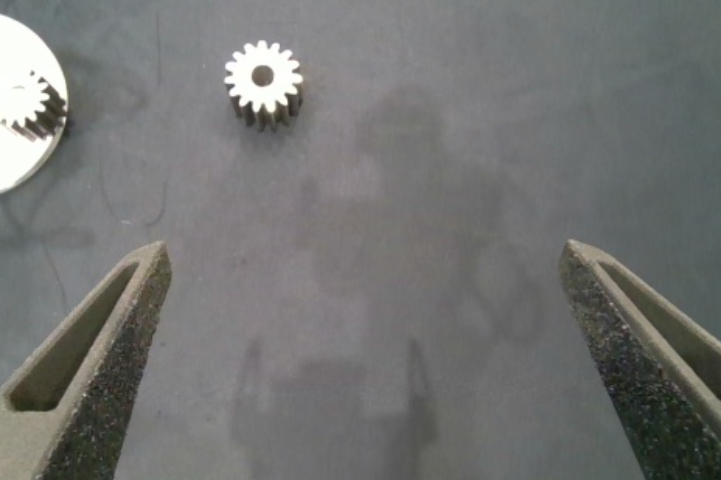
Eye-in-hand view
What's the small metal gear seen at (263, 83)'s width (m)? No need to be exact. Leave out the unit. 0.05
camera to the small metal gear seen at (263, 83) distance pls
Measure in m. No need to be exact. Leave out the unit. 0.34
